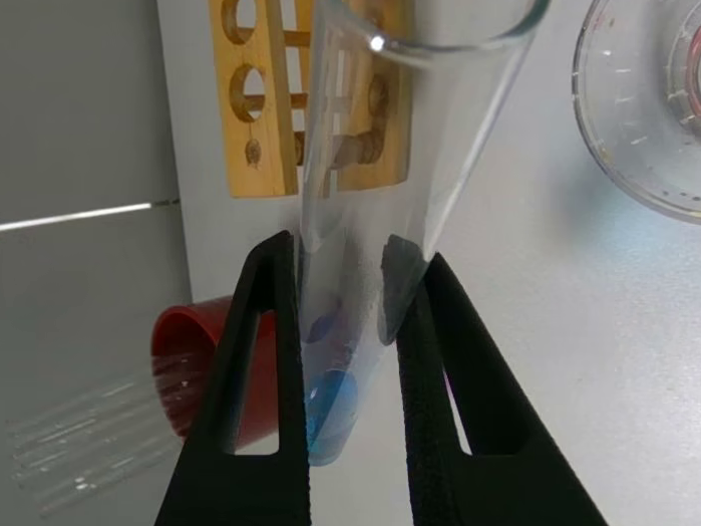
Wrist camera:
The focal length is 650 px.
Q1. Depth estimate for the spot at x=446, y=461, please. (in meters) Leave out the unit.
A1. 0.081

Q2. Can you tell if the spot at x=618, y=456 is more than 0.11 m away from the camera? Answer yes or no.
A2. Yes

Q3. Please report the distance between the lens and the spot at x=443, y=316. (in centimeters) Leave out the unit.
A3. 11.1

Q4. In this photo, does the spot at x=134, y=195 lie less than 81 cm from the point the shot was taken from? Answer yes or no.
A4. Yes

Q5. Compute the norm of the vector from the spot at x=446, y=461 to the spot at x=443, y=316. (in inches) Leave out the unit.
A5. 1.3

